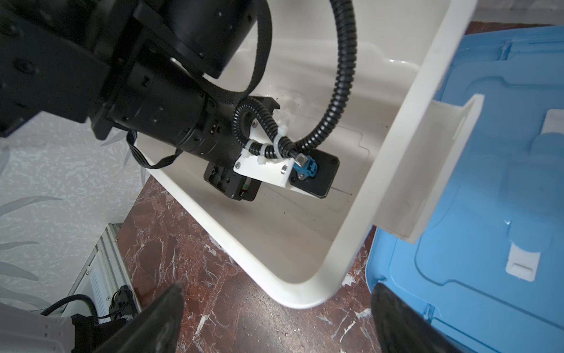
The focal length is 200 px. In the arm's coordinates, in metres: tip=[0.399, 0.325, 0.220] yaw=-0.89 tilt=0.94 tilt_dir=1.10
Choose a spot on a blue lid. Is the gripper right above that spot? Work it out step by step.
Blue lid: at (500, 206)
Spot straight below the gripper: (300, 283)
Offset right in the picture ~ 0.161 m
Offset up in the picture ~ 0.059 m
Picture right, in the arm's axes = (cos(yaw), sin(yaw)) = (cos(-0.89), sin(-0.89)) = (0.629, -0.777)
Picture up, in the arm's axes = (-sin(yaw), cos(yaw)) = (0.777, 0.629)
Move = offset right * picture right + offset up * picture up = 0.161 * (0.629, -0.777) + 0.059 * (0.777, 0.629) = (0.147, -0.088) m
New position = tip + move = (0.399, 0.325) + (0.147, -0.088) = (0.546, 0.237) m
Distance to move = sqrt(0.147**2 + (-0.088)**2) = 0.171 m
Lined up (within 0.02 m)? 0.171 >= 0.02, so no
